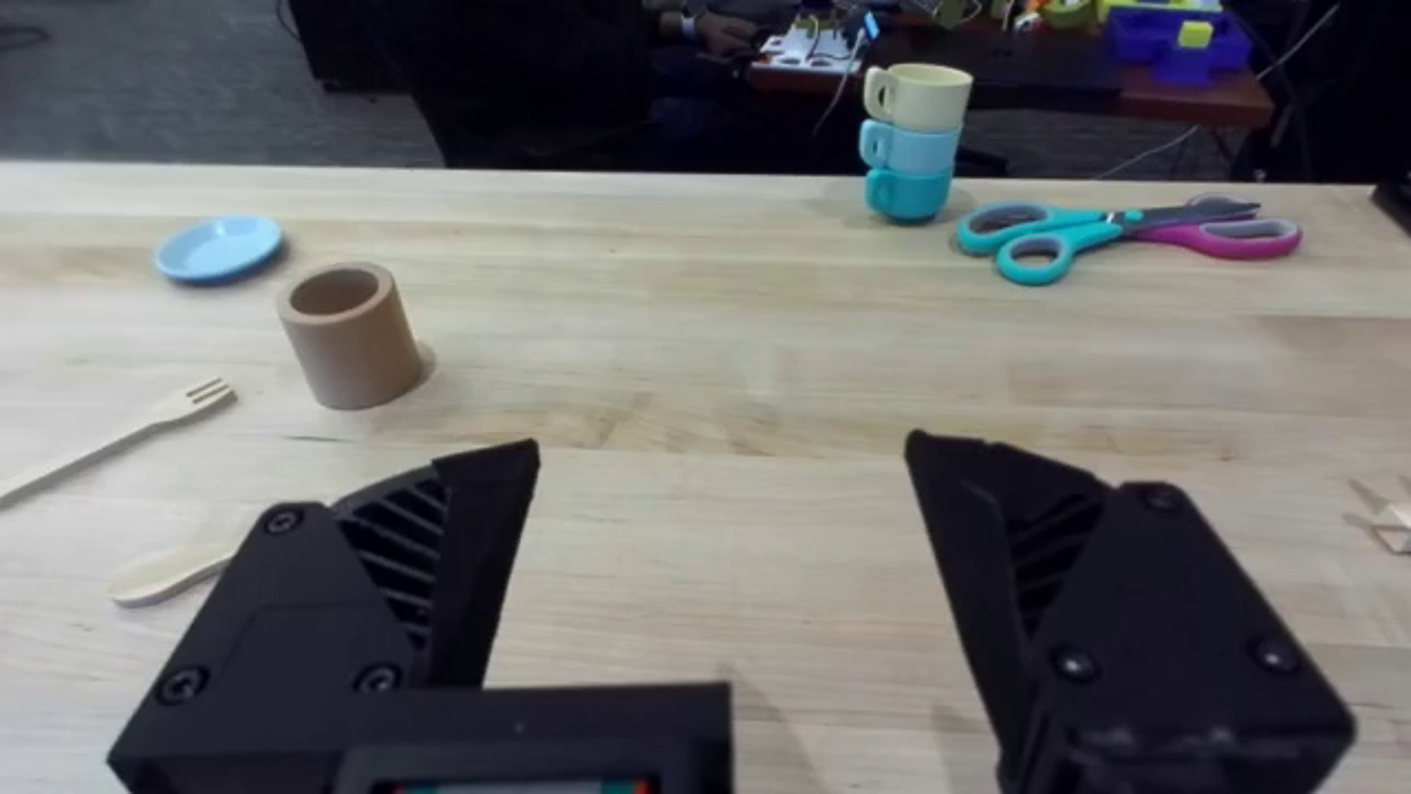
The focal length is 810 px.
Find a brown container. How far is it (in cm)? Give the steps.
Location: (345, 371)
Edges: (327, 268), (372, 404)
Apparent size = √((372 - 327)² + (404 - 268)²) = 143 px
True size ≈ 7.8 cm
Distance = focal length · true size / apparent size = 810 · 7.8 / 143 = 44.2 cm
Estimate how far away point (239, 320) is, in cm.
49.9
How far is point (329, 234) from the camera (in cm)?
57.8
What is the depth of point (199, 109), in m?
3.169
